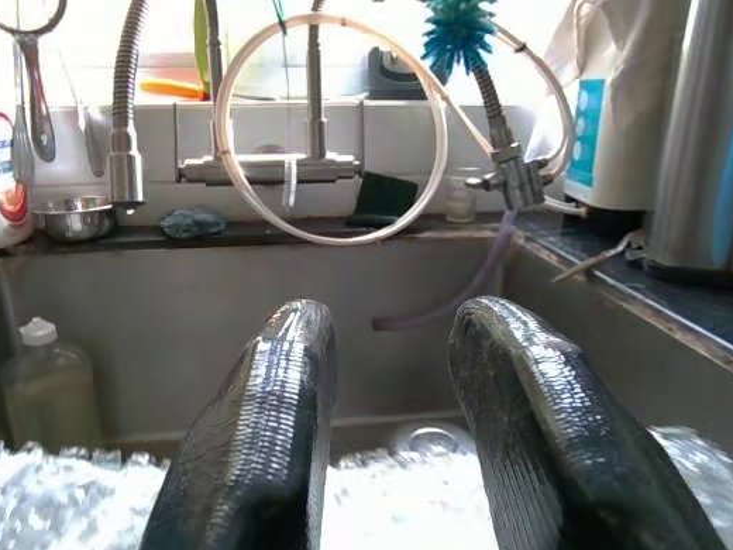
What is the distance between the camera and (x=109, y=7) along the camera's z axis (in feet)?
1.881

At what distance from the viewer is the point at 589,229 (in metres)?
0.589

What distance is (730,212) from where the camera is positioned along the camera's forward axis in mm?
421

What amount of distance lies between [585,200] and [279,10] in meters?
0.363

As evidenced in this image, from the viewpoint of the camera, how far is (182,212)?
589 mm

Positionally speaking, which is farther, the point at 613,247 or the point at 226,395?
the point at 613,247

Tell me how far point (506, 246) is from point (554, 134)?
12.8cm

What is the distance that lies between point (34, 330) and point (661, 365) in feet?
1.735

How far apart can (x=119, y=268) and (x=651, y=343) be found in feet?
1.615

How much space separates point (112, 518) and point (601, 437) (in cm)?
13.1

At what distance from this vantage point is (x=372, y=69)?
658mm

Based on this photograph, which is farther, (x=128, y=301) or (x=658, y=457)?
(x=128, y=301)

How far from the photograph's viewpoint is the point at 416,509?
15.3 centimetres

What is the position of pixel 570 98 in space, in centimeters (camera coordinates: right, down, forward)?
(21.6, -18.8, 60.6)

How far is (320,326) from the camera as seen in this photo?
0.290 feet

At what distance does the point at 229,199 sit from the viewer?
59.4 cm

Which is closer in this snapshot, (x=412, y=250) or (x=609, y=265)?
(x=609, y=265)

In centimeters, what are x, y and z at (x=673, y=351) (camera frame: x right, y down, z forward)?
(20.0, 5.0, 37.2)

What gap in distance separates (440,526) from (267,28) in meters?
0.510

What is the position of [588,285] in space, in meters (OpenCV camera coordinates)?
(0.181, 0.009, 0.466)

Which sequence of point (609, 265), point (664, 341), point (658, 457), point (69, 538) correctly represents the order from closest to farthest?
point (658, 457) → point (69, 538) → point (664, 341) → point (609, 265)

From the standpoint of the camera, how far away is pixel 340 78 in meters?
0.667

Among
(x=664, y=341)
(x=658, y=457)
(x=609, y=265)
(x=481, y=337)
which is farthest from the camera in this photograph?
(x=609, y=265)
